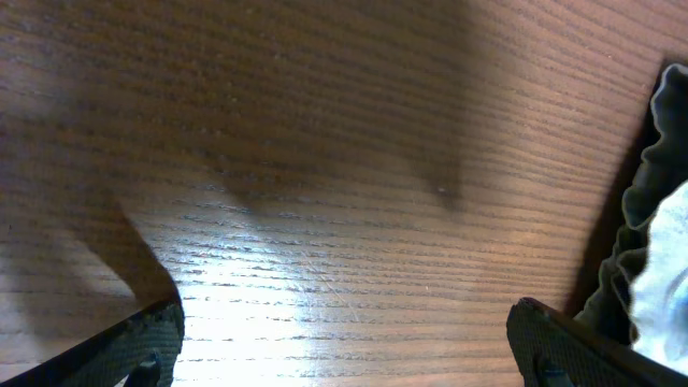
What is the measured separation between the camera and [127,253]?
88 millimetres

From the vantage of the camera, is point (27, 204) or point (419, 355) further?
point (419, 355)

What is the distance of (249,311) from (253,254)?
0.061 ft

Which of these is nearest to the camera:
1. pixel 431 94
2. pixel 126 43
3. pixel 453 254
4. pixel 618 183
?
pixel 126 43

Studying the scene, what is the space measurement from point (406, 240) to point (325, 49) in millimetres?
65

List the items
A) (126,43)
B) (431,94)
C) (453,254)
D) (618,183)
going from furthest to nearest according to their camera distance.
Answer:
(618,183) → (453,254) → (431,94) → (126,43)

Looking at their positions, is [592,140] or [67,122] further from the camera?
[592,140]

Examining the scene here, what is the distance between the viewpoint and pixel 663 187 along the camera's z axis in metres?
0.147

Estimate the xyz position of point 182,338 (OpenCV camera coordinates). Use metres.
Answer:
(-0.046, 0.041, 0.098)

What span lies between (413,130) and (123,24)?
0.255 feet

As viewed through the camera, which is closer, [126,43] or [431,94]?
[126,43]

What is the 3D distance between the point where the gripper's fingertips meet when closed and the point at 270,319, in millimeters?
26

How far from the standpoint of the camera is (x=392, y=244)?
11.7 cm

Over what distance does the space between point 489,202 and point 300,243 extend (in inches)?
2.78

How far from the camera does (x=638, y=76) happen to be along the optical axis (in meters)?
0.136

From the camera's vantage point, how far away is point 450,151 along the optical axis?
0.374ft

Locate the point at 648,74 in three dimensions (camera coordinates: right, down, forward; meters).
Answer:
(0.120, -0.048, 0.138)

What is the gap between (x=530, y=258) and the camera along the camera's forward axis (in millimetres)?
144

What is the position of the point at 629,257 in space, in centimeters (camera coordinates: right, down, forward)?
(12.9, 2.9, 15.7)

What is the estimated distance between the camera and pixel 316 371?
120 millimetres

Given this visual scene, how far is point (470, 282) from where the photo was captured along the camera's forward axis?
0.442ft

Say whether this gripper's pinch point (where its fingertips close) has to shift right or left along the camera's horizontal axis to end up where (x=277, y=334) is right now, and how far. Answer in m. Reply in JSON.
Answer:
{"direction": "left", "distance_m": 0.021}

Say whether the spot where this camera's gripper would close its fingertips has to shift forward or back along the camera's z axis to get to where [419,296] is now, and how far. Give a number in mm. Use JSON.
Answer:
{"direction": "forward", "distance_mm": 32}

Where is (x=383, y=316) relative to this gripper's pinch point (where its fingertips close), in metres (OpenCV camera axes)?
(0.014, 0.010, 0.029)

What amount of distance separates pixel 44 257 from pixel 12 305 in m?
0.014

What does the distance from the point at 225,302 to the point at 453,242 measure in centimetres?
7.9

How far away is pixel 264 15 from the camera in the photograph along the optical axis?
84mm
